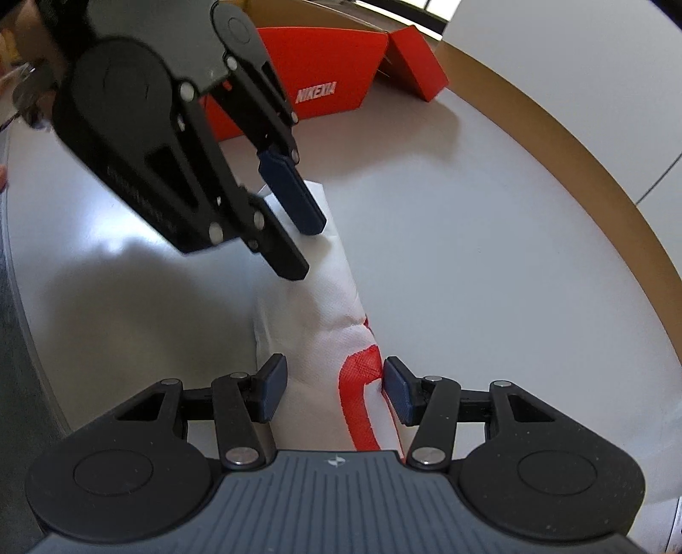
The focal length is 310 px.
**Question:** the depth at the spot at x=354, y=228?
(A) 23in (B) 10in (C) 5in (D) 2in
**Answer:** (B) 10in

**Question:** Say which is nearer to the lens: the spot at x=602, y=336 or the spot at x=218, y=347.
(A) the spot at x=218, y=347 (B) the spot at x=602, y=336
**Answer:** (A) the spot at x=218, y=347

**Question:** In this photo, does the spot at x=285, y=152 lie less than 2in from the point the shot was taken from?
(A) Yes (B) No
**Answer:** (B) No

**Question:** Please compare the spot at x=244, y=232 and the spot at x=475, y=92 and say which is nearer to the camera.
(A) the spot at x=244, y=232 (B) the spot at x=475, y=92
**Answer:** (A) the spot at x=244, y=232

